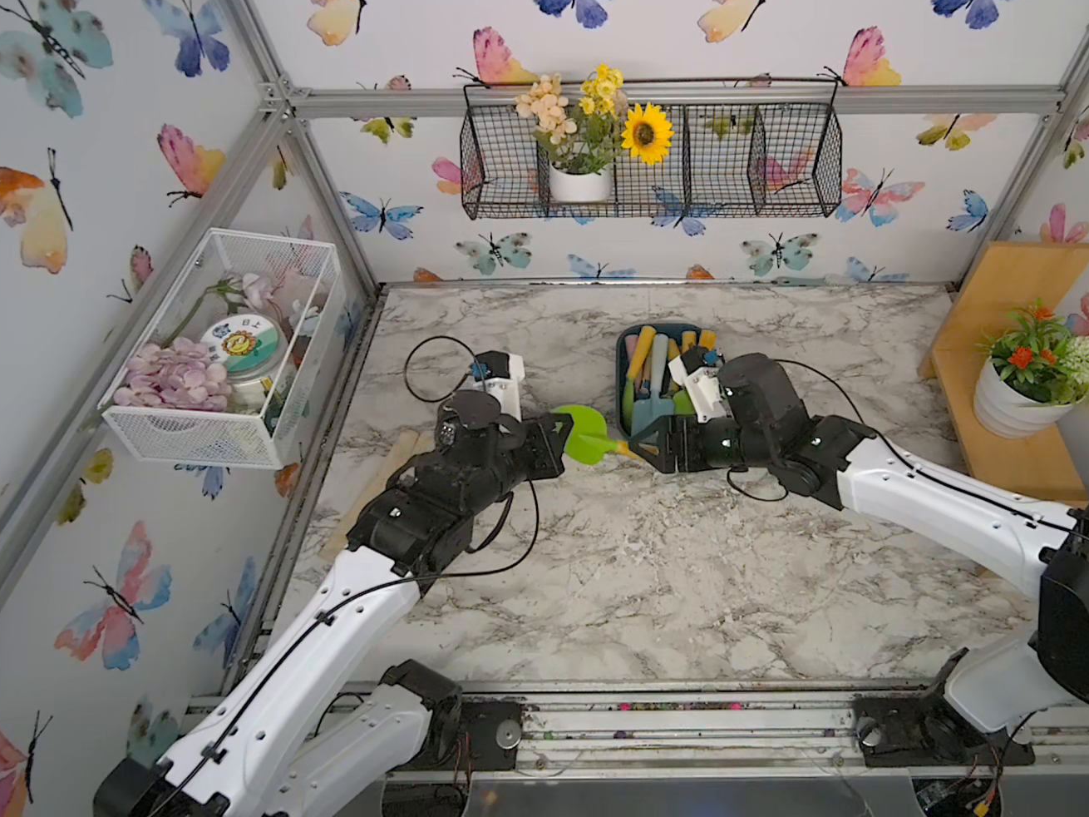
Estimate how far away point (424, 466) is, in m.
0.564
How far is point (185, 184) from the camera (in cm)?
79.5
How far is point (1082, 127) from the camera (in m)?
0.944
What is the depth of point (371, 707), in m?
0.607
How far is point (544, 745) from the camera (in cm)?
75.0
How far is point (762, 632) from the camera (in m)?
0.834
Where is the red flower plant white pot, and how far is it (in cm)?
(1030, 377), 83.2 cm
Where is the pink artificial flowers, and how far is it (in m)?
(182, 373), 0.608 m
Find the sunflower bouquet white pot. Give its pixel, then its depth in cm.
(583, 128), 88.0 cm
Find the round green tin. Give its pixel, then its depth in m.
(248, 345), 0.667 m
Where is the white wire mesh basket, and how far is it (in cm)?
(232, 362), 65.2 cm
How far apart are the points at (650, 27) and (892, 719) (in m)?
0.963
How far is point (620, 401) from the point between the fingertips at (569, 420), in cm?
23.7
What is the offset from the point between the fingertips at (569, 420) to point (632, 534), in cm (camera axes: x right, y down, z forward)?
7.6, 18.5, 15.3
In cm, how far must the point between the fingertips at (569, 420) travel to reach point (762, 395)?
25.5
